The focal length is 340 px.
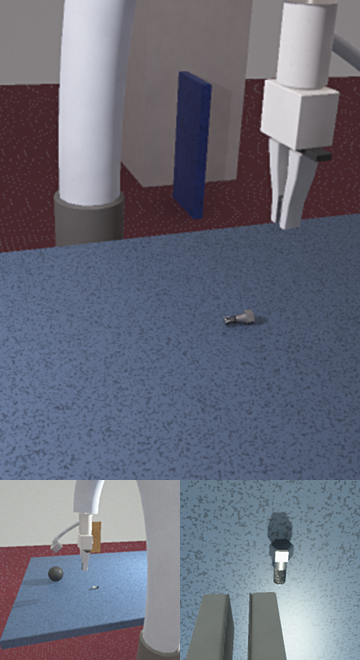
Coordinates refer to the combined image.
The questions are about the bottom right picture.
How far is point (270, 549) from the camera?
20.0cm

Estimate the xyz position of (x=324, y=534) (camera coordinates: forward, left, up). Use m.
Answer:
(0.203, -0.032, 0.021)

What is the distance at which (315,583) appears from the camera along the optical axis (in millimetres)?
229

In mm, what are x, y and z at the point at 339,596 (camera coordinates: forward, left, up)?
(237, -48, -19)

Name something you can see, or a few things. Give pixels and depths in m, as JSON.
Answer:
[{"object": "bolt", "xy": [280, 558], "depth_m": 0.199}]

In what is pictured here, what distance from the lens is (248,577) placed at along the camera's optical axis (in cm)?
22.5

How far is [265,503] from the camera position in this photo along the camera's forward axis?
0.190 meters

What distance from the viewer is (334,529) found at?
0.661 feet

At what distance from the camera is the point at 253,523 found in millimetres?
198

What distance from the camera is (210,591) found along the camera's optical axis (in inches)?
9.16

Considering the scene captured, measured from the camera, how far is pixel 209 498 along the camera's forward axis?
0.616ft
